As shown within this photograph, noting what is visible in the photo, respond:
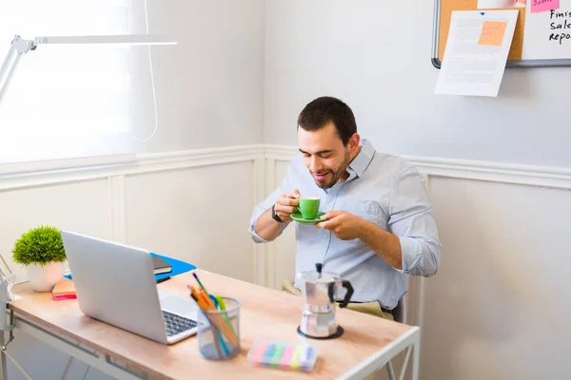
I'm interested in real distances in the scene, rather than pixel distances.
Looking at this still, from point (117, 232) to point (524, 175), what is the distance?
1.47 m

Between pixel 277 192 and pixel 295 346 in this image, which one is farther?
pixel 277 192

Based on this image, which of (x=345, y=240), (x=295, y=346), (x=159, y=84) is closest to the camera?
(x=295, y=346)

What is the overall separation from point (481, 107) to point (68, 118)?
4.73 feet

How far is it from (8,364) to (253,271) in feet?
3.94

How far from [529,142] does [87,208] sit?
156 cm

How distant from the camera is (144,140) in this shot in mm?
2336

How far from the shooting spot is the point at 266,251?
9.51ft

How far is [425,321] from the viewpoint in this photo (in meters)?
2.41

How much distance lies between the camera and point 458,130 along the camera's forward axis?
2227 millimetres

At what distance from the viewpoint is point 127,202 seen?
2285 mm

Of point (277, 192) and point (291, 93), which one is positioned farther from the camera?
point (291, 93)

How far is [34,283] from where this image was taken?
1755 mm

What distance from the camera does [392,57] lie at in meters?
2.37

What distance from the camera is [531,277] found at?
212 cm

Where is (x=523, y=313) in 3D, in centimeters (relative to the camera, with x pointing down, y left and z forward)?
(44, -85, 216)

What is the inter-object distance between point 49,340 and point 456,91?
1524 mm

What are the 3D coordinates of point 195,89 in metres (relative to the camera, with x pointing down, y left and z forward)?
(-0.42, 0.37, 2.51)

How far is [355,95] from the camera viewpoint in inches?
98.2

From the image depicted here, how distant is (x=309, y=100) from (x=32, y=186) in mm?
1208

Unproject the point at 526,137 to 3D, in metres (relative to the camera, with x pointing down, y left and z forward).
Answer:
(-0.18, -0.83, 2.08)

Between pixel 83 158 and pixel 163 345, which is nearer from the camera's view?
pixel 163 345

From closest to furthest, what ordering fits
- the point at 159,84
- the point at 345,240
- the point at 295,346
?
the point at 295,346
the point at 345,240
the point at 159,84
